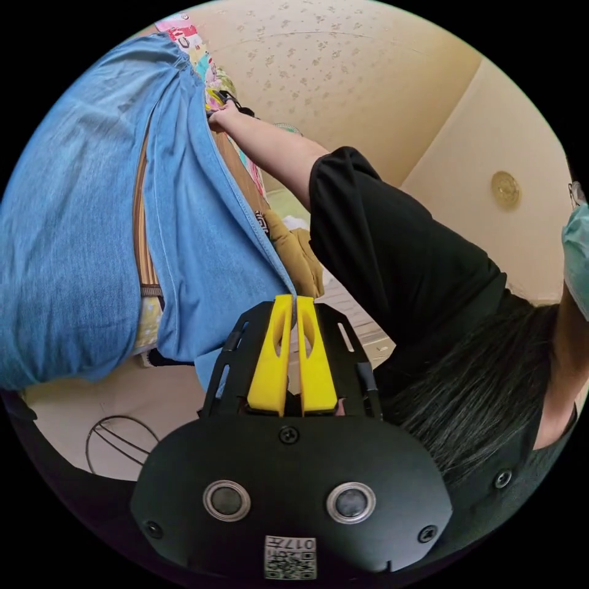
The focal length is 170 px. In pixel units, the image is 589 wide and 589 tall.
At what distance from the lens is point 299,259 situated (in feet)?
2.127
